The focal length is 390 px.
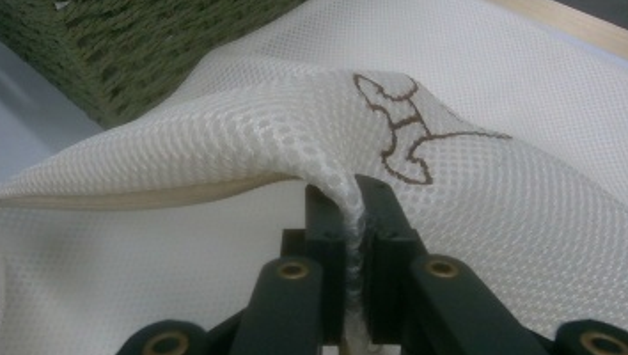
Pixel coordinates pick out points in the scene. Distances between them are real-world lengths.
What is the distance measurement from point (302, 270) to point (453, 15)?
1.017 feet

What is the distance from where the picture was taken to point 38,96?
27.9cm

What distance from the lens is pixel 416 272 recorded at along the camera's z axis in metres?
0.070

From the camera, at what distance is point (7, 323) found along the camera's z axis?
0.171m

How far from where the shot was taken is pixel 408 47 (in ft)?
0.967

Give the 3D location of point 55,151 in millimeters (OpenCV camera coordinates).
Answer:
(-172, -17, 254)

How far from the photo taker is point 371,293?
0.079m

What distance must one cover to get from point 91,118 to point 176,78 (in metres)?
0.067

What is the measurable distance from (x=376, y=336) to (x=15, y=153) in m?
0.278

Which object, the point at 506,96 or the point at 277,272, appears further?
the point at 506,96

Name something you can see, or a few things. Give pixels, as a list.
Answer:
- zipper [112, 201]

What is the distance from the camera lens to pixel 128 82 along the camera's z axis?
232mm

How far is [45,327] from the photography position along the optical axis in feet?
0.572

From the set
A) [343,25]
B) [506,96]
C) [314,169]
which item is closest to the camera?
[314,169]

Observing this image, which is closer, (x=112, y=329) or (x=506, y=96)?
(x=112, y=329)

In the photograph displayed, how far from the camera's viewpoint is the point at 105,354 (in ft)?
0.566

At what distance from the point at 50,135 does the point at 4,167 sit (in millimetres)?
34

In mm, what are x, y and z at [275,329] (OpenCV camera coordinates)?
(-6, 23, 57)
